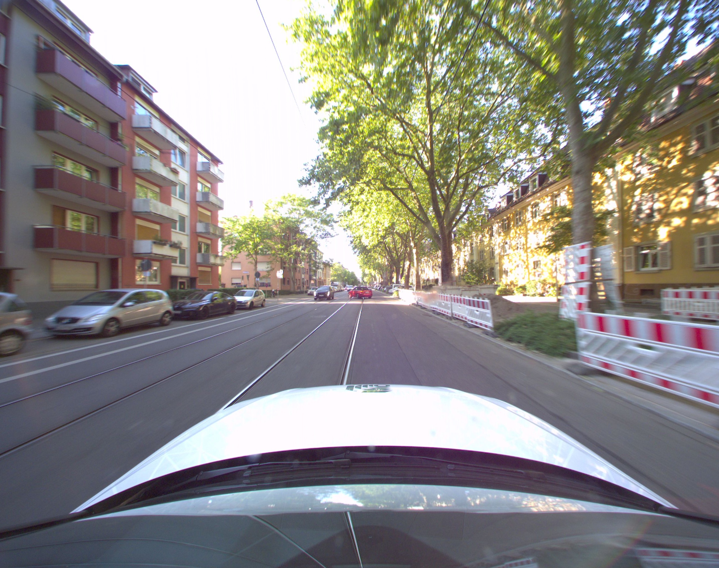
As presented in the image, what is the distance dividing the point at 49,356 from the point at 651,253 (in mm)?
30937

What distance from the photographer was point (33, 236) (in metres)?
12.8

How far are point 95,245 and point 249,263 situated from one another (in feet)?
114

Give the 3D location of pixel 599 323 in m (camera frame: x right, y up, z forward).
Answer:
(3.87, -0.67, 4.43)

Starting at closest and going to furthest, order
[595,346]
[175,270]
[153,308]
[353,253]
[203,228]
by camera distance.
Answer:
1. [595,346]
2. [153,308]
3. [175,270]
4. [203,228]
5. [353,253]

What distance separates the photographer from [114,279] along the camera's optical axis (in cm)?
1665

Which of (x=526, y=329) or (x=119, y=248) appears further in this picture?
(x=119, y=248)

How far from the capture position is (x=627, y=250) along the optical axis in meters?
17.7

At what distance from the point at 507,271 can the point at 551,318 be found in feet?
95.9

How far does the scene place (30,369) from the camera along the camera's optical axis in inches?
205

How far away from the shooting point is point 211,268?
87.6 ft

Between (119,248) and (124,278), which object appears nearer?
(119,248)

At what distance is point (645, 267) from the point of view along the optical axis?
1921 cm

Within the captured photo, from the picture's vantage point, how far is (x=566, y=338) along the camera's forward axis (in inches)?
231

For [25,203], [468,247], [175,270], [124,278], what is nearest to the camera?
[25,203]

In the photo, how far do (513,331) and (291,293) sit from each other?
43916 millimetres

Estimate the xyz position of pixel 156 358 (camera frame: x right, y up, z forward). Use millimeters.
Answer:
(-4521, -1621, 5832)

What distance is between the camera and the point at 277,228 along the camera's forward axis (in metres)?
48.8

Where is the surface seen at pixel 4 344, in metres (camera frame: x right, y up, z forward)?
(-8.67, -1.47, 6.47)

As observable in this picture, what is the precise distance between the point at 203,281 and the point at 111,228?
9.54 meters

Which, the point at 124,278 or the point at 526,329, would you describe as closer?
the point at 526,329

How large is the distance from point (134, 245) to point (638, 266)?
32.5 m

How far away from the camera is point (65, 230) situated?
42.9ft
